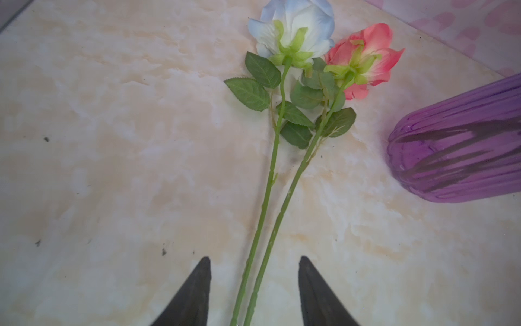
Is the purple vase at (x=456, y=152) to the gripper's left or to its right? right
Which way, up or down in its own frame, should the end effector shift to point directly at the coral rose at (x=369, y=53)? up
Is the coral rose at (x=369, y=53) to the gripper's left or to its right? right
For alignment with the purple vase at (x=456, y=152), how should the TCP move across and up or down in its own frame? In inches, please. right: 7.3, up: 0.9
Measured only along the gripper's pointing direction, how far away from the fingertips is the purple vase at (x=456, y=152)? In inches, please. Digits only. 3.4
